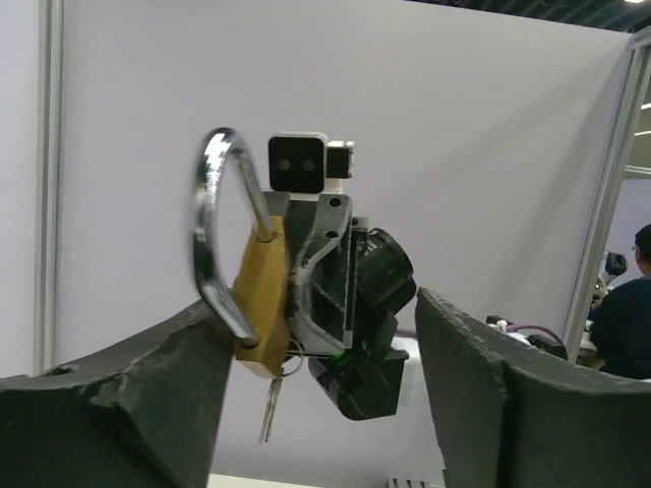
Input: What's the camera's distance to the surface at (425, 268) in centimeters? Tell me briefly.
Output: Looks like 75.3 centimetres.
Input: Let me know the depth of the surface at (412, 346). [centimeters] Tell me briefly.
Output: About 37.7 centimetres.
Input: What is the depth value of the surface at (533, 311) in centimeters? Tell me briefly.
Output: It's about 77.3 centimetres away.
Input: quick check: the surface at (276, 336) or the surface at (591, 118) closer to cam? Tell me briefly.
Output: Closer: the surface at (276, 336)
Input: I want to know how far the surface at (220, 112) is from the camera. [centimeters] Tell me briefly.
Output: The camera is 71.5 centimetres from the surface at (220, 112).
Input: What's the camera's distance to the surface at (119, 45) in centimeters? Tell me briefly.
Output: Maybe 69.5 centimetres.
